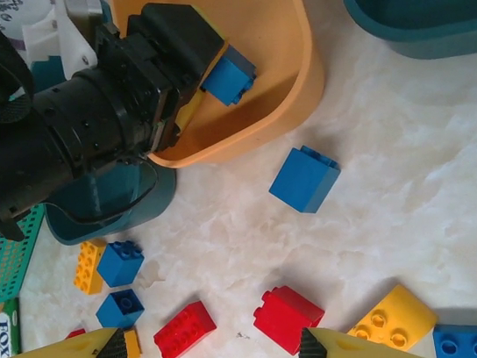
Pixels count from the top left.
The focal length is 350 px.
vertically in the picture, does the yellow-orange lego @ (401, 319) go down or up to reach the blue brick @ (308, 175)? Up.
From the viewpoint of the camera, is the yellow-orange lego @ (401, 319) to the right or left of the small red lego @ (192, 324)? Right.
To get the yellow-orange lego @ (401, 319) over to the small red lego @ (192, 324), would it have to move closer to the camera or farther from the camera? Farther.
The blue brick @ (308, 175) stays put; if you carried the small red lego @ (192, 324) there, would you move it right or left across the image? Right.
